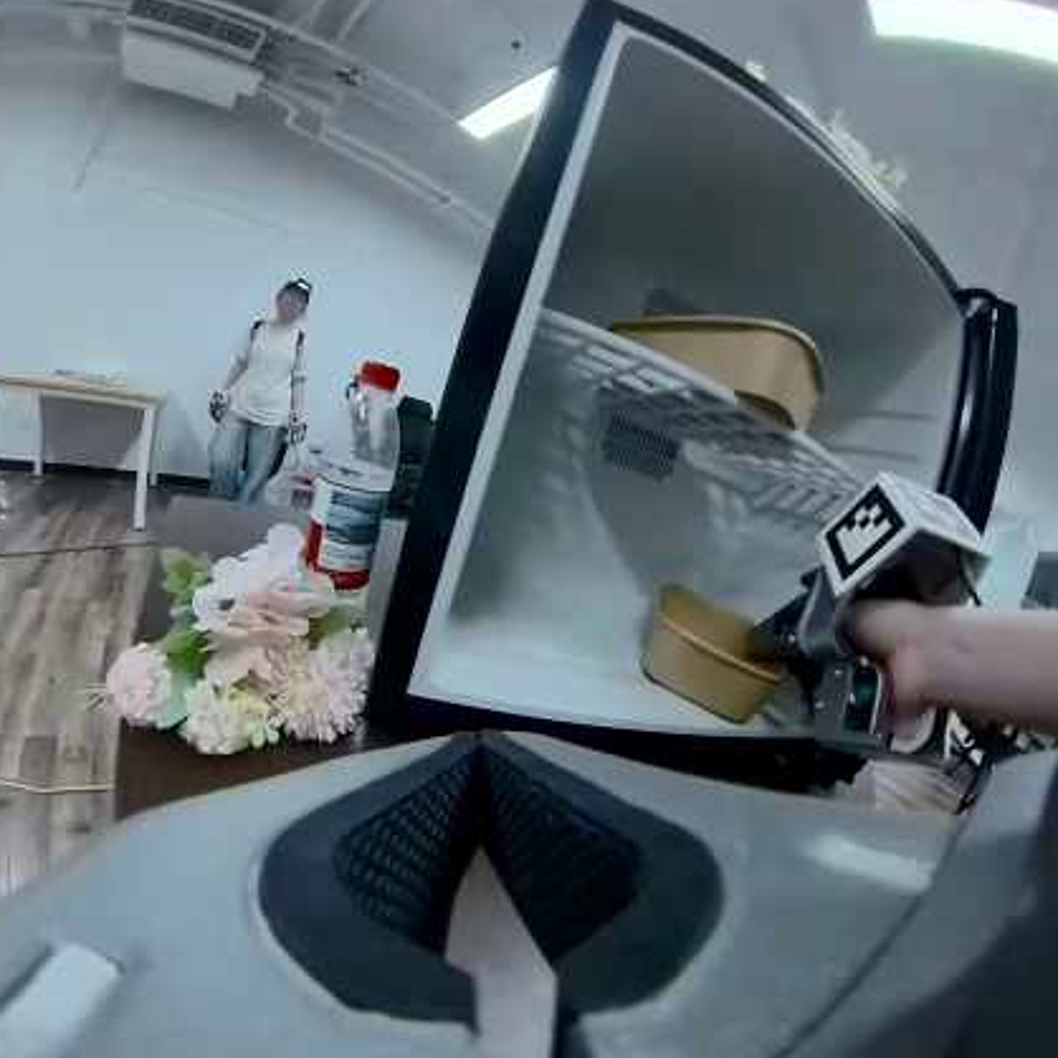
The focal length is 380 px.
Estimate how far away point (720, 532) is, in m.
0.433
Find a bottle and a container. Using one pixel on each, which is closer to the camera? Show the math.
Bottle: pixel (358, 459), depth ≈ 29.4 cm
Container: pixel (720, 674), depth ≈ 25.0 cm
Comparison: 25.0 < 29.4
Closer: container
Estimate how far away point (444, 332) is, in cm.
312.5
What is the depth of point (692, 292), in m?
0.346
